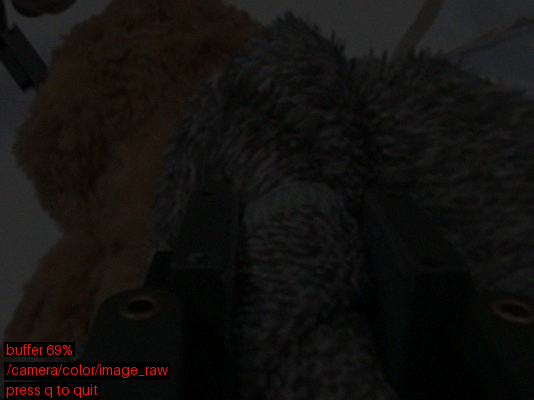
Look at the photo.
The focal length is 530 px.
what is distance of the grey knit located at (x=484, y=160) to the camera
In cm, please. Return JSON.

{"answer_cm": 11.7}

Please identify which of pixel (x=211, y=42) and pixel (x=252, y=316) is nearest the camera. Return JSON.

{"answer": "pixel (x=252, y=316)"}

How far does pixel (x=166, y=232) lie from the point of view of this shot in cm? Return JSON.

{"answer_cm": 11.4}

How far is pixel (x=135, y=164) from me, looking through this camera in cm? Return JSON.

{"answer_cm": 18.1}

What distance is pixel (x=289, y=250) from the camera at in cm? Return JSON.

{"answer_cm": 8.5}

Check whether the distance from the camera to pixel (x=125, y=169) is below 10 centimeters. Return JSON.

{"answer": false}

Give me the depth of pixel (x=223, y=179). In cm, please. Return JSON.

{"answer_cm": 10.3}

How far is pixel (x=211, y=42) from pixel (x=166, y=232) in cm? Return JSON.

{"answer_cm": 11.5}

